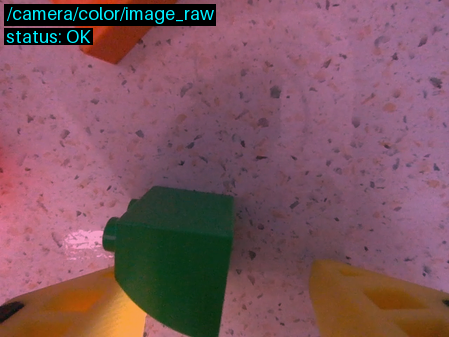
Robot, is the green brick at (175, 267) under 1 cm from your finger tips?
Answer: No
